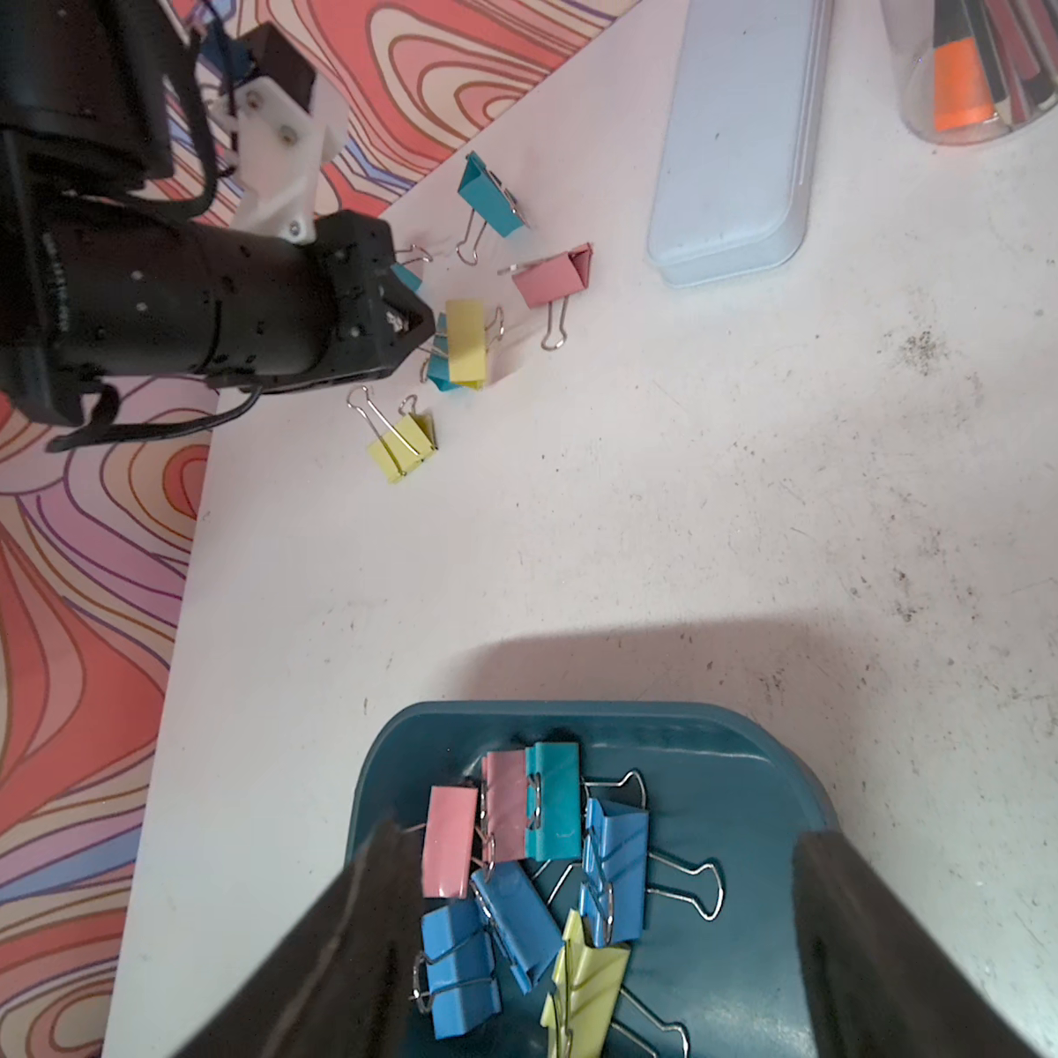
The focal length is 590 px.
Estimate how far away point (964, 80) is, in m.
0.272
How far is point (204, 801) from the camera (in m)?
0.519
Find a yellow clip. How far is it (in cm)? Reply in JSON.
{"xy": [595, 967], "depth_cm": 27.0}
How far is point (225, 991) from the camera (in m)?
0.438
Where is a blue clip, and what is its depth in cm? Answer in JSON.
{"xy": [613, 857], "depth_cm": 27.4}
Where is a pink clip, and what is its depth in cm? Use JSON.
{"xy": [448, 839], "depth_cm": 32.2}
